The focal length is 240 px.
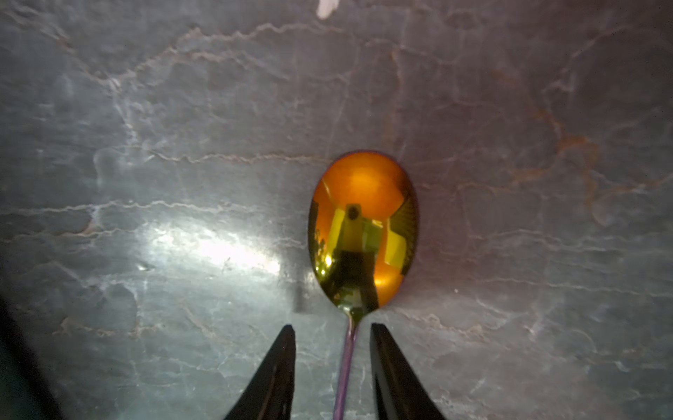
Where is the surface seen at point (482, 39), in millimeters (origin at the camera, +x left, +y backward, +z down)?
(-46, -72, -48)

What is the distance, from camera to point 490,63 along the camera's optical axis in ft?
0.24

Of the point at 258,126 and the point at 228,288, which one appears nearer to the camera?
the point at 258,126

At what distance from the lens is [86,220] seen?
8.8 centimetres

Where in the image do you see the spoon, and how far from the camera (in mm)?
(363, 233), 79 mm

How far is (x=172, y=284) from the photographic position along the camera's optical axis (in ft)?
0.33

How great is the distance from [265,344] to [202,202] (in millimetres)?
69

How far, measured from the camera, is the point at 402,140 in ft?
0.27

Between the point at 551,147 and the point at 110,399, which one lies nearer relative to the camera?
the point at 551,147

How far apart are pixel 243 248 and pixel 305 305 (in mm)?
36

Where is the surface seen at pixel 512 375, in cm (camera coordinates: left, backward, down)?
(-9.5, -12.4, 8.4)

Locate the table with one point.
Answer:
(146, 146)

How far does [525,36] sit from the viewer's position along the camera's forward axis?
0.07 meters

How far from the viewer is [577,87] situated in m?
0.08

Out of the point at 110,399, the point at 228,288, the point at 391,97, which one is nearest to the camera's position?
the point at 391,97

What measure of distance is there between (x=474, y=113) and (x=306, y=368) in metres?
0.13

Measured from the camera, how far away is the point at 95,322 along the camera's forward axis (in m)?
0.10

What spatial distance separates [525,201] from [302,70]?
0.09 m

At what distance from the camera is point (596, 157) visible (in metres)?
0.09
